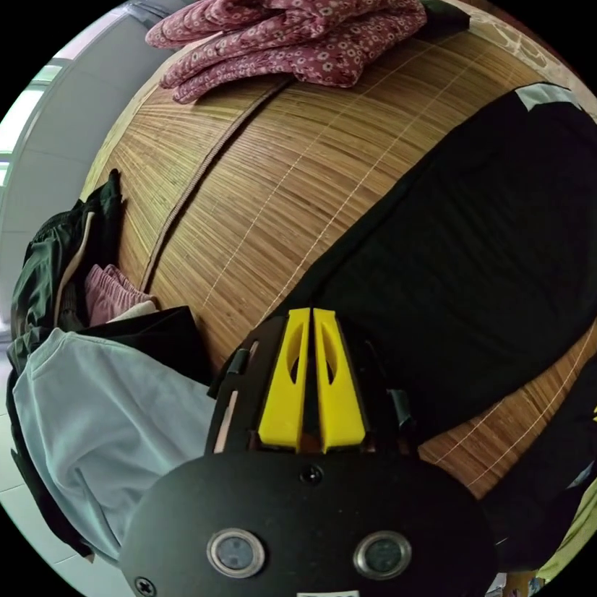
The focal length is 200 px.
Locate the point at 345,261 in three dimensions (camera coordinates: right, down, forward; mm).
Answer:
(41, -33, 175)

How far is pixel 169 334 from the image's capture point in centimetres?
20.5

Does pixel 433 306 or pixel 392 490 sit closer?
pixel 392 490

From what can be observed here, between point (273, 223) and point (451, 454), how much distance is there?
306 mm

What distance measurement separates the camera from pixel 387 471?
4.0cm

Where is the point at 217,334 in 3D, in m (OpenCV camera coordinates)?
(-0.096, 0.042, 0.228)

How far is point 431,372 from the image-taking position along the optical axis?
0.146 metres

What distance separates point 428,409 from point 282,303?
17.2 centimetres

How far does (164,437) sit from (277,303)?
7.48 inches

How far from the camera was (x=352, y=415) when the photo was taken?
0.063 m

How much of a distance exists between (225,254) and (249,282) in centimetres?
4.8

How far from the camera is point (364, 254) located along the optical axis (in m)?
0.169

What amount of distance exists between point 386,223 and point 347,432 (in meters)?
0.163

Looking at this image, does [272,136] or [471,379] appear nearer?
[471,379]

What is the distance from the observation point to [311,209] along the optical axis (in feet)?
0.613

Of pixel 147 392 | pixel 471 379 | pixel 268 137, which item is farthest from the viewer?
pixel 268 137

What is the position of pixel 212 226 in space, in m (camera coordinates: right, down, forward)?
(-0.104, -0.088, 0.228)

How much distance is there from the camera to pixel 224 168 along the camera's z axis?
0.731 ft

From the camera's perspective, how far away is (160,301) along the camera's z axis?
0.264m

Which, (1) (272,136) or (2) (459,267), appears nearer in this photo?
(2) (459,267)

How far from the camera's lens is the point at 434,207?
0.145 metres

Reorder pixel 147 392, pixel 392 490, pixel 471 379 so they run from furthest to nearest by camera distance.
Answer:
pixel 147 392 → pixel 471 379 → pixel 392 490

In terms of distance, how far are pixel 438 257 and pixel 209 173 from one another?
11.17 inches
